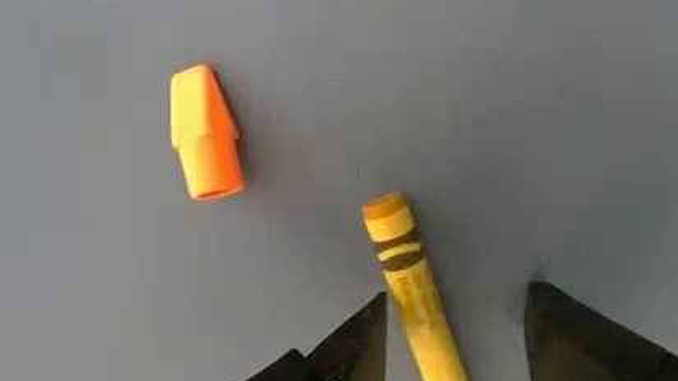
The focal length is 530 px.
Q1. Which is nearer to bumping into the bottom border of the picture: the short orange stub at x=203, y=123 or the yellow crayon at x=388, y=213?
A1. The yellow crayon.

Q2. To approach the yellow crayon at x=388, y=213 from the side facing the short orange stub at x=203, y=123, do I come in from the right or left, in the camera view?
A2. Left.

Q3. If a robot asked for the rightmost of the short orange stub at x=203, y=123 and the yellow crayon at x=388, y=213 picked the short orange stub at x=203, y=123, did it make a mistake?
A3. Yes.

